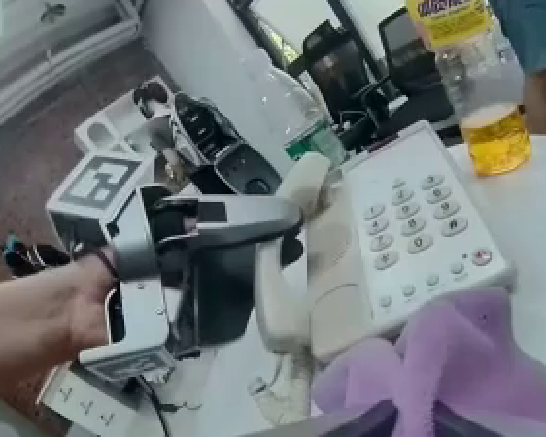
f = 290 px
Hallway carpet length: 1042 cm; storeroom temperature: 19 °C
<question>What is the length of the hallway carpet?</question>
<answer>1042 cm</answer>
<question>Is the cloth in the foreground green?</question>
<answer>No, it's purple.</answer>
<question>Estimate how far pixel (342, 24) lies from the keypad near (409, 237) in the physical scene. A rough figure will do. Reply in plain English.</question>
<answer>~257 cm</answer>
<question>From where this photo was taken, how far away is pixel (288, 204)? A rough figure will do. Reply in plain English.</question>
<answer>I'd estimate 24 cm.</answer>
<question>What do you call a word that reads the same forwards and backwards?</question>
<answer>A palindrome</answer>
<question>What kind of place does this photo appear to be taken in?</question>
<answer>It looks like an indoor office or workspace, with a white table in front and black chairs behind it.</answer>
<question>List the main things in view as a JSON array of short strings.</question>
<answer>["telephone", "telephone handset", "bottle with yellow liquid", "clear plastic bottle", "purple cloth", "gripper device", "office chairs", "person in the background", "hand and forearm"]</answer>
